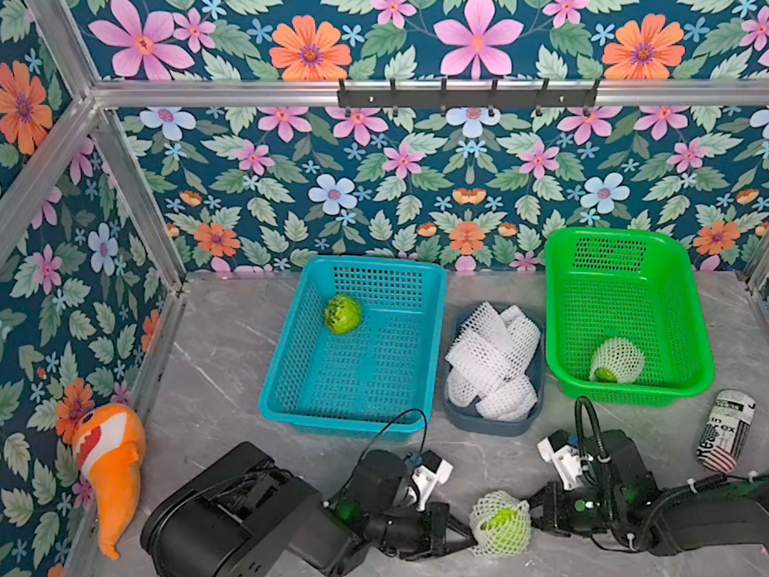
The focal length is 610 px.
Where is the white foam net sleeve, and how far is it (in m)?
(627, 361), 0.999 m
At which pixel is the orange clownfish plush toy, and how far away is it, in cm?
(110, 442), 90.3 cm
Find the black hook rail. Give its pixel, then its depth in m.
(347, 98), 0.923 m
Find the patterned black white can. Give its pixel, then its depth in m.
(729, 413), 0.990 m
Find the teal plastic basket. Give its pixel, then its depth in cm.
(383, 375), 106.6 cm
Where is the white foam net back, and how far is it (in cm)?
(489, 358), 102.8 cm
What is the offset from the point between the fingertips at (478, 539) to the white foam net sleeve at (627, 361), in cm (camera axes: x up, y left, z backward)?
25.0, -25.4, -12.2
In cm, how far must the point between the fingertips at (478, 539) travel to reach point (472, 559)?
3.0
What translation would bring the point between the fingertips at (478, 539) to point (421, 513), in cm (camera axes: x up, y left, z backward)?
5.0, 8.2, 4.2
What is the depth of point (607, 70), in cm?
93.9
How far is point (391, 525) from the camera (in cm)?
80.0
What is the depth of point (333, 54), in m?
0.912
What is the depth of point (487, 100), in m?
0.938
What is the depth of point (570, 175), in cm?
109.1
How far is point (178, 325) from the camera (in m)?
1.158
